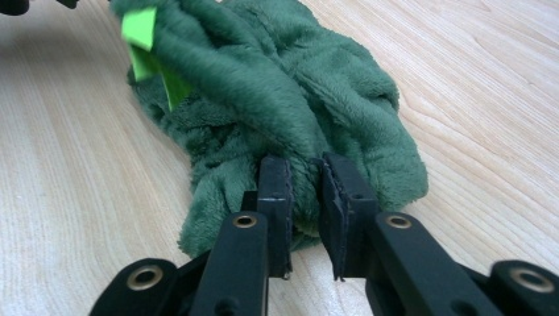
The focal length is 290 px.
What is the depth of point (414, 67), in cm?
21.6
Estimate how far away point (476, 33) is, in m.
0.24
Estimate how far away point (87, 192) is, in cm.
15.0
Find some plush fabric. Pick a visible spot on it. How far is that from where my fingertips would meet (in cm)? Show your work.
Where the fingertips would meet: at (301, 174), depth: about 11.2 cm
Plush fabric: at (292, 99), depth: about 10.2 cm
Ahead = object depth - fingertip depth = 10.2 - 11.2 = -1.0 cm
Right of the fingertips: about -0.4 cm
Down from the fingertips: about -2.7 cm
Distance = sqrt(ahead^2 + right^2 + down^2) = sqrt((-1.0)^2 + (-0.4)^2 + (-2.7)^2) = 2.9 cm
